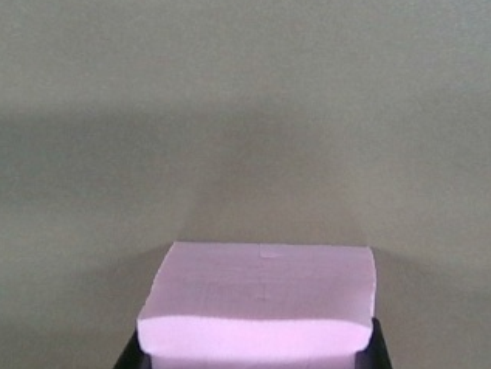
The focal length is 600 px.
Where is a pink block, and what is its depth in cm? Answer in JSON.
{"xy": [226, 301], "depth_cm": 14.5}
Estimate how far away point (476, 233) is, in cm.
18.8
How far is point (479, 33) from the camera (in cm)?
18.0
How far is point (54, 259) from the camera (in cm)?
19.3
